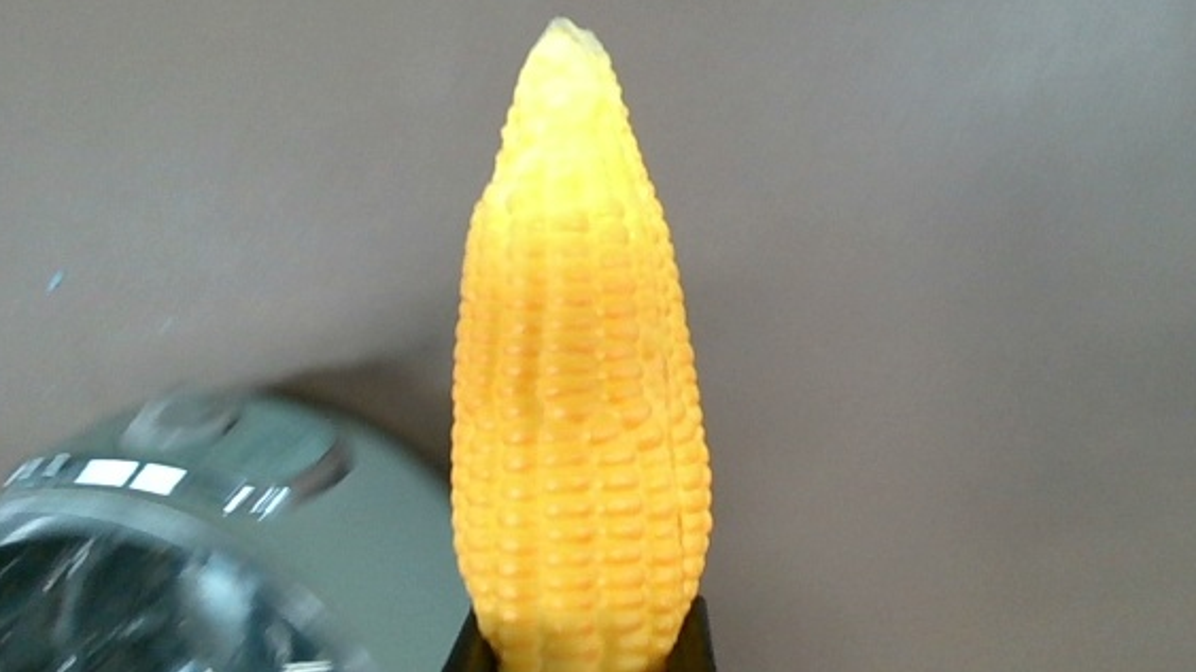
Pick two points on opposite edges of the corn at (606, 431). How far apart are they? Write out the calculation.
Actual size ≈ 4.5 cm
Edge pixels: (453, 431), (702, 431)
Size in pixels = 702 - 453 = 249 px
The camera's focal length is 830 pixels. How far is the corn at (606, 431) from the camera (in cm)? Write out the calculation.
Distance from the camera = focal length * actual size / size in pixels = 830 * 4.5 / 249 = 15.0 cm
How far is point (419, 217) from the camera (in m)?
0.380
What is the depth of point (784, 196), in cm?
35.6
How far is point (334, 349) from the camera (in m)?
0.398
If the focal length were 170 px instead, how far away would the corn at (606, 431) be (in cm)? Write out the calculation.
Distance from the camera = focal length * actual size / size in pixels = 170 * 4.5 / 249 = 3.1 cm
